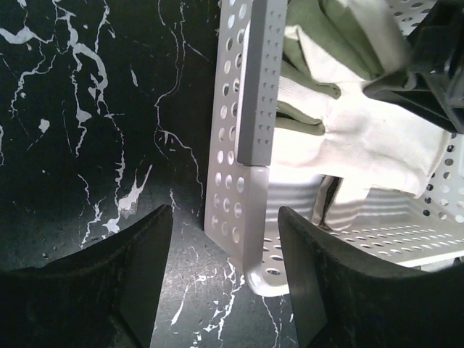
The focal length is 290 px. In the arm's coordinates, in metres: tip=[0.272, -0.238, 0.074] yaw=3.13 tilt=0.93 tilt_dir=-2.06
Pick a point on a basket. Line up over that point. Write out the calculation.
Basket: at (409, 232)
Going straight down, the gripper lands at: (225, 212)
Gap right in the picture ~ 0.229 m
Gap up in the picture ~ -0.048 m
Picture right, in the arm's axes = (cos(yaw), sin(yaw)) = (cos(3.13), sin(3.13)) = (-1.000, 0.012)
Picture up, in the arm's axes = (-sin(yaw), cos(yaw)) = (-0.012, -1.000)
Move = gap right * picture right + gap up * picture up = 0.229 * (-1.000, 0.012) + (-0.048) * (-0.012, -1.000) = (-0.228, 0.051) m
New position = tip + move = (0.272, -0.238) + (-0.228, 0.051) = (0.044, -0.187) m
Length of the move = sqrt((-0.228)**2 + 0.051**2) = 0.234 m
Lined up before moving (within 0.02 m)? 0.234 >= 0.02, so no
